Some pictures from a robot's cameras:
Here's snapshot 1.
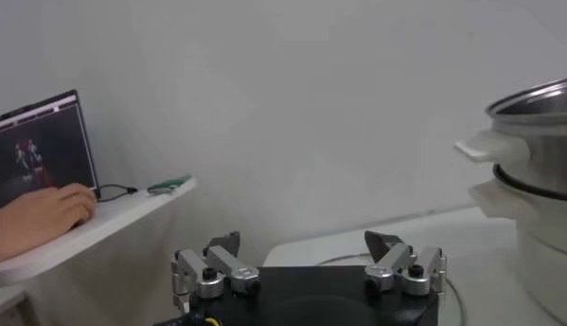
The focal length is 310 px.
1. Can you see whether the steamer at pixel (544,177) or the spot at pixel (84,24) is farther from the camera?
The spot at pixel (84,24).
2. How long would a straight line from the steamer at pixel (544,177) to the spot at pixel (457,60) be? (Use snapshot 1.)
0.376 m.
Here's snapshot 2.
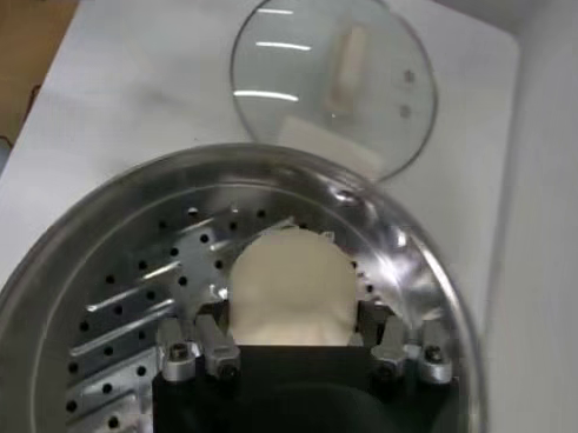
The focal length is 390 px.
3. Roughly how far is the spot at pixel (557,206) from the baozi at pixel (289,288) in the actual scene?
0.399 m.
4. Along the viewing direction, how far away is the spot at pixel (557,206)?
0.457 m.
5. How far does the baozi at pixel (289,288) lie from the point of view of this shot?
0.213 m.
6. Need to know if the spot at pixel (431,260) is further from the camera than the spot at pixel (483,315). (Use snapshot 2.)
No.
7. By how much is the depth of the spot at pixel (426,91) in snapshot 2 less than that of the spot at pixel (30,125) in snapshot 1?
0.183 m.
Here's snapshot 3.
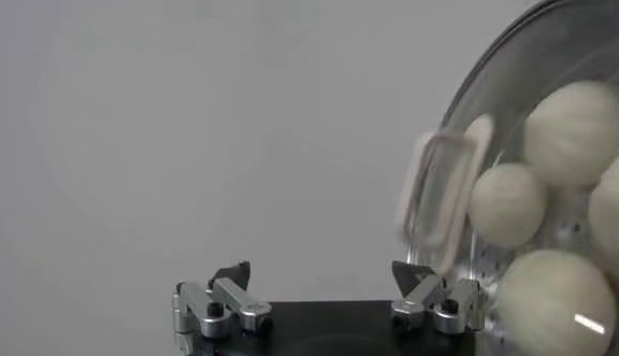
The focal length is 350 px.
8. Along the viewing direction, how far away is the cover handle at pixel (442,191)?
0.379 m.
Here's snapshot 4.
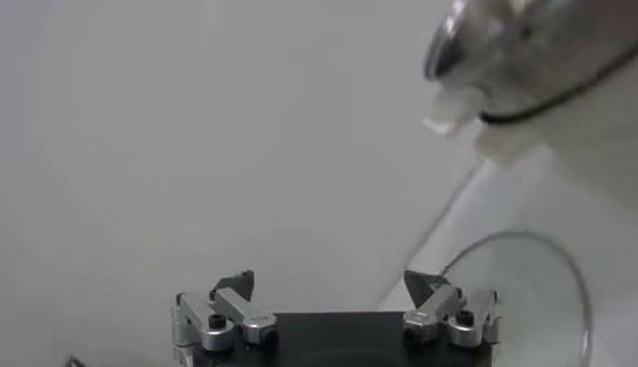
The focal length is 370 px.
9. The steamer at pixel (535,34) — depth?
0.236 m.
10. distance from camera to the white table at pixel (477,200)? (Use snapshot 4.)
0.597 m.
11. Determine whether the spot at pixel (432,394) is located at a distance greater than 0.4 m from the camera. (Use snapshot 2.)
No.
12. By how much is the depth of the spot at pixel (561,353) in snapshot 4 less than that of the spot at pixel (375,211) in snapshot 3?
0.243 m.
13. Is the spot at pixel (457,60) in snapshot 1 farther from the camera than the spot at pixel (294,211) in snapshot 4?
No.
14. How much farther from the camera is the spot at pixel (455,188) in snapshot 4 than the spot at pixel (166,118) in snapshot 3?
0.122 m.
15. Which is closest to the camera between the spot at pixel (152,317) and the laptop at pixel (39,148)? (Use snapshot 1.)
The laptop at pixel (39,148).
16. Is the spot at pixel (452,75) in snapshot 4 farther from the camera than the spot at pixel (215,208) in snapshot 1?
No.
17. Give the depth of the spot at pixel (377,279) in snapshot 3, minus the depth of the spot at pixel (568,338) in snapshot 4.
0.247 m.
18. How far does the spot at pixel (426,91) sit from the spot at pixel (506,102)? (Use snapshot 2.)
0.128 m.
